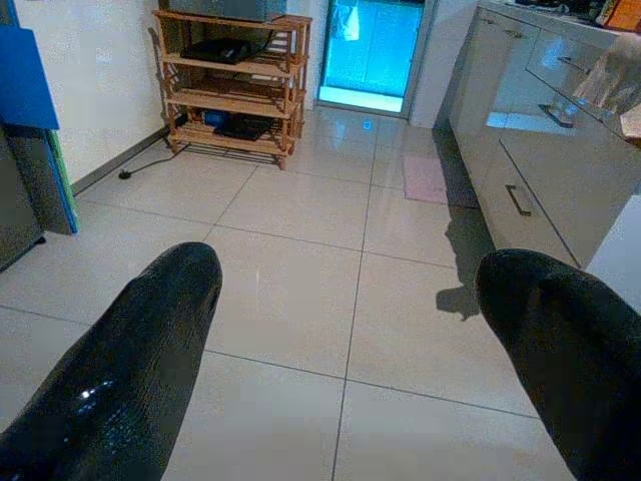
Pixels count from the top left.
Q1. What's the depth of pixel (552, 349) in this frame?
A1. 8.2 centimeters

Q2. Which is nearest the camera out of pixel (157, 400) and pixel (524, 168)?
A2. Pixel (157, 400)

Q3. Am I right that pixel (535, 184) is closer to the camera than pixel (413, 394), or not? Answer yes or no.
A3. No

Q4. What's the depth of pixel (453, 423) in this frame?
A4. 85.7 centimeters

